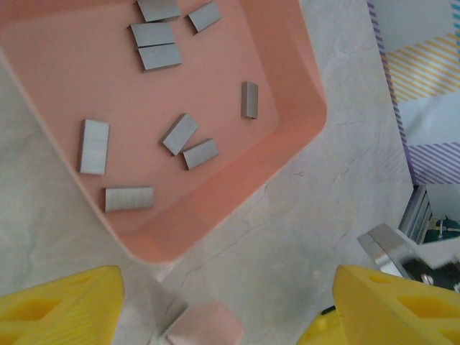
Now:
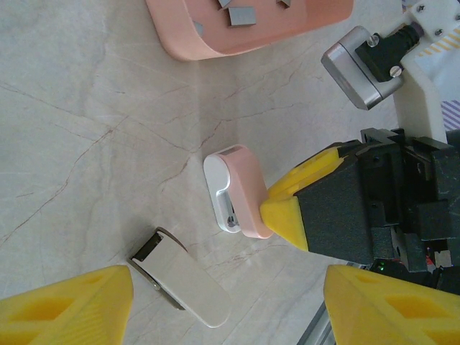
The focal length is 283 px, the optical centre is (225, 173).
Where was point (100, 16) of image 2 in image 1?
[20, 227]
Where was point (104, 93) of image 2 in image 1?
hidden
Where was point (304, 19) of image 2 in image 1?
[275, 120]
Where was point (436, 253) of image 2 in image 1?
moved
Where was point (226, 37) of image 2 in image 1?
[184, 180]
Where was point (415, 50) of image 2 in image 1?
moved
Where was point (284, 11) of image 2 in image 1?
[251, 122]
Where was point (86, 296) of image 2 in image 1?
on the gripper
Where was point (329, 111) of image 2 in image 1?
[313, 202]
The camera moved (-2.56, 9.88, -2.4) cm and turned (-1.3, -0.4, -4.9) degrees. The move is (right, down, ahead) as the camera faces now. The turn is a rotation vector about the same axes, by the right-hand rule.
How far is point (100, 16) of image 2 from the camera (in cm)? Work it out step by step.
Match in image 1: (20, 227)
Lens distortion: small
Corrected for the turn = (20, 227) rotated by (1.3, 0.4, 4.9) degrees = (20, 203)
Disparity in y = 203 - 16 = 187 px
Pixels from centre = 203 - 173 = 30 px
Depth = (focal length * move down - pixels from centre * move ahead) / disparity = (283 * 9.88 - 30 * (-2.4)) / 187 = (2796.04 - (-72)) / 187 = 2868.04 / 187 = 15.3 cm
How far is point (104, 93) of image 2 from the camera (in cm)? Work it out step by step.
Match in image 1: hidden, so can't triangulate
Estimated depth ~ 15.6 cm
